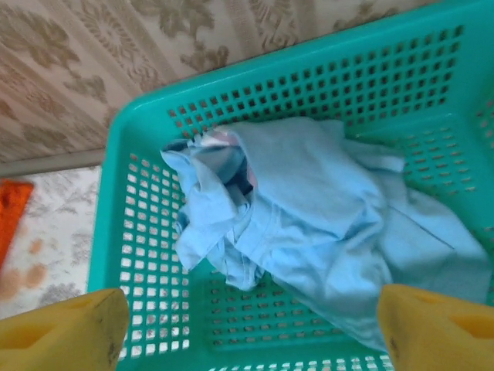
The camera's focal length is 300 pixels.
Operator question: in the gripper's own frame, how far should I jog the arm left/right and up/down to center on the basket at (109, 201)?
The gripper should go 112 millimeters left and 41 millimeters down.
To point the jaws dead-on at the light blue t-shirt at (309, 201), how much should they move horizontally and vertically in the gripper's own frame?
Shift 46 millimeters right and 38 millimeters down.
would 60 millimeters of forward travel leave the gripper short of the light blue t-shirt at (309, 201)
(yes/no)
yes
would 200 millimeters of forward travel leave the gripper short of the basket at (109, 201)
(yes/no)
no
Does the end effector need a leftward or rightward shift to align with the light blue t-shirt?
I'd say right.
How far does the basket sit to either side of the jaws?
Should be 112 millimeters left.
